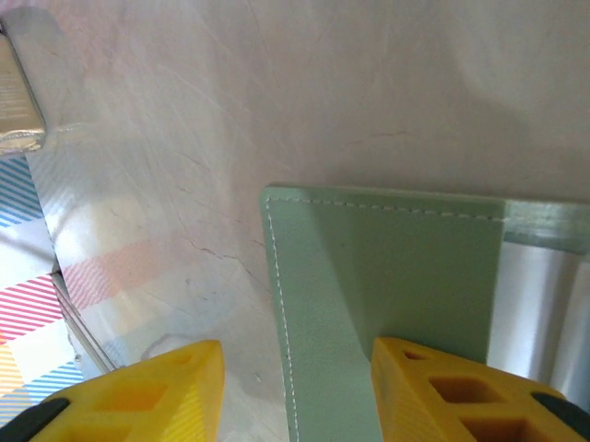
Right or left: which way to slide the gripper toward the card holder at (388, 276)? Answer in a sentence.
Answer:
In this image, the card holder at (388, 276) sits on the gripper's right.
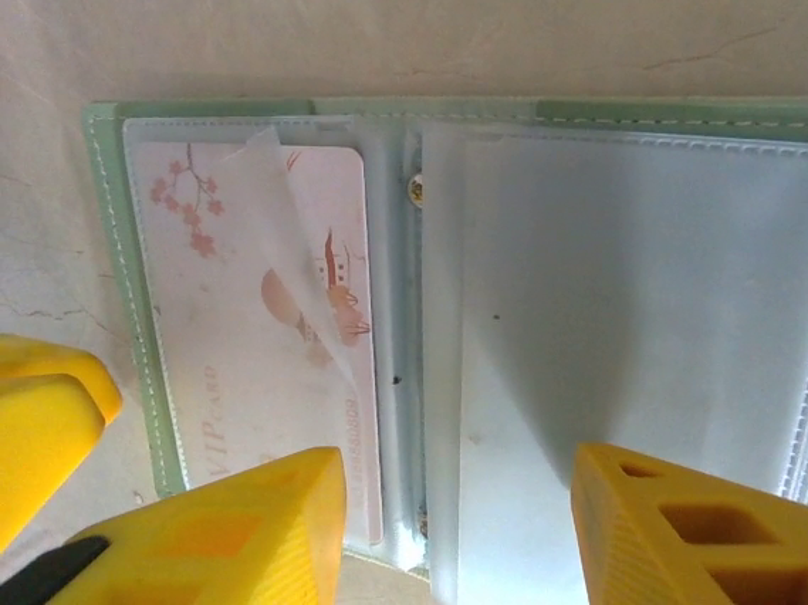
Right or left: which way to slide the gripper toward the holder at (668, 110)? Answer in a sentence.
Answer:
In this image, the holder at (668, 110) sits on the gripper's right.
